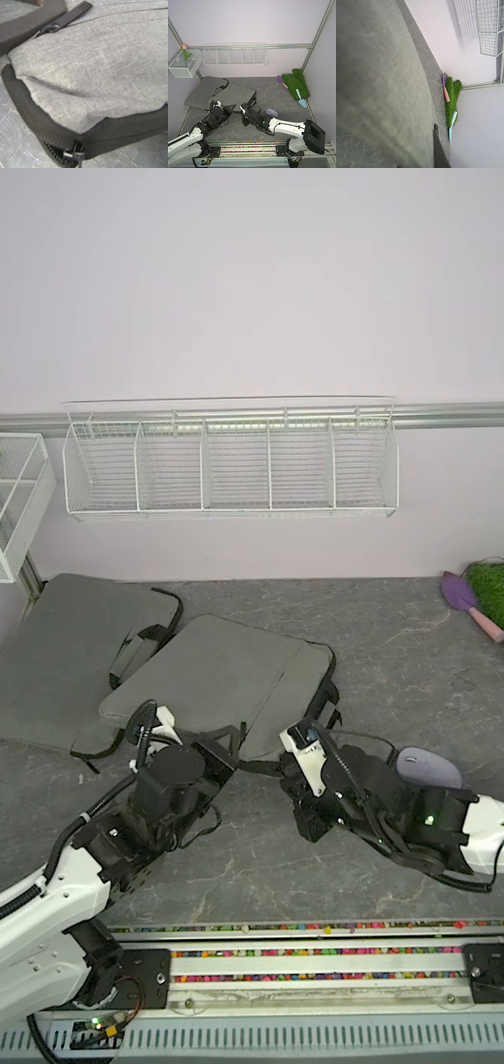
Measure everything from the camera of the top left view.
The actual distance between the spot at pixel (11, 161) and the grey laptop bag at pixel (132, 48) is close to 0.238 meters.
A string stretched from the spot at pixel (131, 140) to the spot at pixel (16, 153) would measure 0.220 meters.
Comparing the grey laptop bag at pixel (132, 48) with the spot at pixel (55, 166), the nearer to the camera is the grey laptop bag at pixel (132, 48).
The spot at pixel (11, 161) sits 0.243 meters from the camera.
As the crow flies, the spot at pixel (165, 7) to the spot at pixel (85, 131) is 0.134 meters.
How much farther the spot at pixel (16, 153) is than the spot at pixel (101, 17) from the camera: 0.129 meters.
